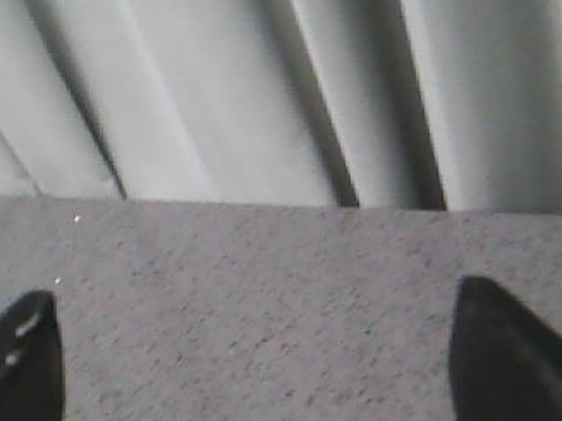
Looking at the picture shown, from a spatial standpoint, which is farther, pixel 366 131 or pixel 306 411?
pixel 366 131

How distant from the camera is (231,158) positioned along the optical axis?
24.02 inches

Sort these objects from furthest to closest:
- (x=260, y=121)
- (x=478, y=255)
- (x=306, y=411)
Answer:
(x=260, y=121), (x=478, y=255), (x=306, y=411)

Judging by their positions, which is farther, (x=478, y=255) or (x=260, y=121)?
(x=260, y=121)

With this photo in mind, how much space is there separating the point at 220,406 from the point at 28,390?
1.235 ft

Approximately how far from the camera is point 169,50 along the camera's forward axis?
0.57 m

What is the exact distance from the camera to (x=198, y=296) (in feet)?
1.82

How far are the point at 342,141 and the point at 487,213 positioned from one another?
103mm

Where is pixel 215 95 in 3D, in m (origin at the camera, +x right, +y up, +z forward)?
(-0.045, 0.079, 0.577)

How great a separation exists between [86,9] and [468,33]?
0.911 ft

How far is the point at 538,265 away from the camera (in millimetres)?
486

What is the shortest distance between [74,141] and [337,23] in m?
0.27

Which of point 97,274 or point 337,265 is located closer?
point 337,265

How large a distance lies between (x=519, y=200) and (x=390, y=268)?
10.1cm

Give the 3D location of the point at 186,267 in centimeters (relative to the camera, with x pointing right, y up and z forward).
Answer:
(-6.5, -3.8, 58.5)

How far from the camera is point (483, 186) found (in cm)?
54.8

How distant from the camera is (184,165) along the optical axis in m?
0.65

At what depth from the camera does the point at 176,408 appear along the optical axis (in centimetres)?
47.6

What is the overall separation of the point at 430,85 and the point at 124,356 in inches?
9.78

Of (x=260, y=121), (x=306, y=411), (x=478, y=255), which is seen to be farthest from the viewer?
(x=260, y=121)

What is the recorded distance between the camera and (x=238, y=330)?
0.51 m

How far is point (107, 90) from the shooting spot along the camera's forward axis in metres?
0.64

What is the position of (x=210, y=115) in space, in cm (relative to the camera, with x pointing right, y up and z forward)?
(-5.0, 6.6, 59.2)
